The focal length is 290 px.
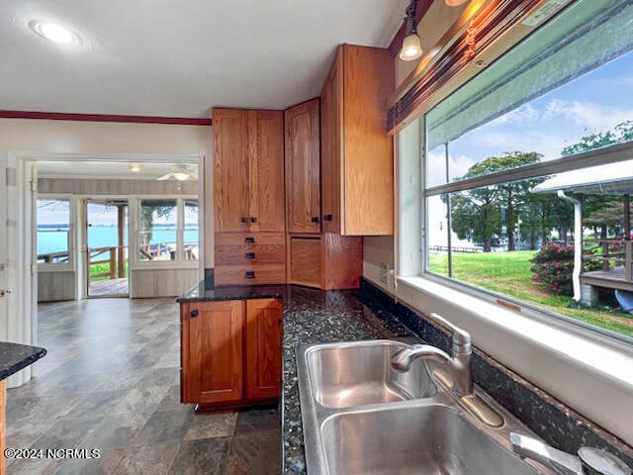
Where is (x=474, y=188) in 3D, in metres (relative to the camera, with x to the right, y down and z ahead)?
(0.65, -0.20, 1.18)

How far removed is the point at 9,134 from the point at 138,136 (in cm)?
101

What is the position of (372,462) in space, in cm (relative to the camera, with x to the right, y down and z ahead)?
(16, 65, 84)

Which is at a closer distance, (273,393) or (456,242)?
(456,242)

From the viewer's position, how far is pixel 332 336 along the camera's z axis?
1344 millimetres

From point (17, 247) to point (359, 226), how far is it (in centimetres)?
285

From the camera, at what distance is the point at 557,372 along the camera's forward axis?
715 millimetres

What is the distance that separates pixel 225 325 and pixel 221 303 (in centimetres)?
15

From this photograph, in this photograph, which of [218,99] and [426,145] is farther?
[218,99]

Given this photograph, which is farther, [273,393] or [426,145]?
[273,393]

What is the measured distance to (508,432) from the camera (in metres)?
0.73

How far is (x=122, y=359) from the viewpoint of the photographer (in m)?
2.92

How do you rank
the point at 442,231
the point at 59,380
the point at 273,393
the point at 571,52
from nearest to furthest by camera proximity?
the point at 571,52 < the point at 442,231 < the point at 273,393 < the point at 59,380

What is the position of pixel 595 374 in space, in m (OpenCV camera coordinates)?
(0.60, 0.29, 0.62)

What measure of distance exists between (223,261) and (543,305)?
2.10 metres

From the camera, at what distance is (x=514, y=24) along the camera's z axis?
77 centimetres

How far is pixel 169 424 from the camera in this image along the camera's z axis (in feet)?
6.35

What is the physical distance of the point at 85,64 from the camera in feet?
5.61

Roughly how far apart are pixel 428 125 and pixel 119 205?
618 centimetres

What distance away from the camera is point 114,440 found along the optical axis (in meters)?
1.79

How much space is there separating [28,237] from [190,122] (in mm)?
1695

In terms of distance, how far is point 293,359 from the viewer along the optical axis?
114cm

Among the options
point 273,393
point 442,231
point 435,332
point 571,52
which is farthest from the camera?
point 273,393
